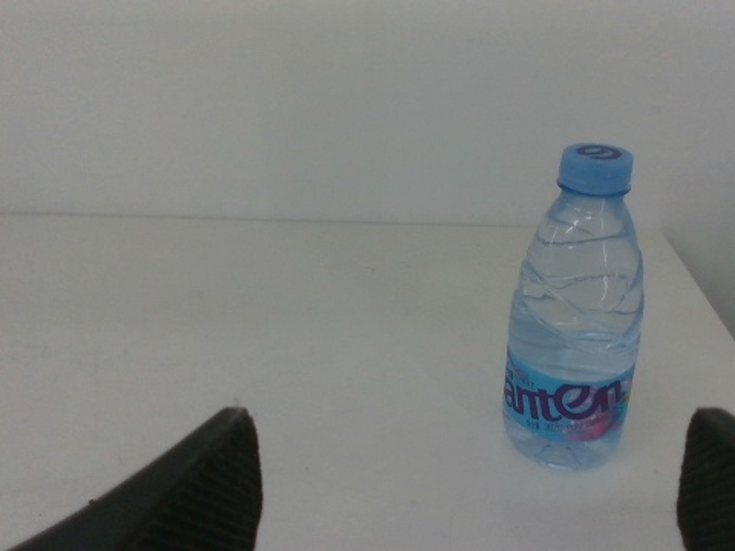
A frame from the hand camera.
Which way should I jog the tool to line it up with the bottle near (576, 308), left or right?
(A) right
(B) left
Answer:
A
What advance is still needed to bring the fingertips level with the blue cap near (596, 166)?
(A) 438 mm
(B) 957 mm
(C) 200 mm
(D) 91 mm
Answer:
C
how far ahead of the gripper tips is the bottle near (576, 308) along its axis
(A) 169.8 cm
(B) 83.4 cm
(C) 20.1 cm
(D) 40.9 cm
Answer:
C
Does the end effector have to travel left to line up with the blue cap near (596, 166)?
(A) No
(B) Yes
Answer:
A
